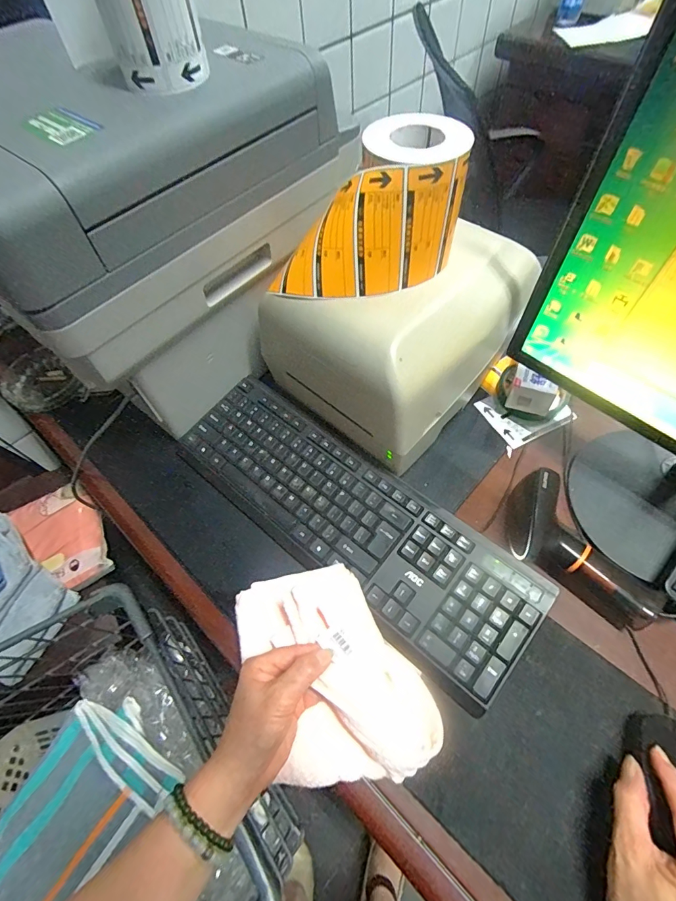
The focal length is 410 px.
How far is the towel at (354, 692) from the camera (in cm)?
34.8
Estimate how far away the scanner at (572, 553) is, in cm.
39.9
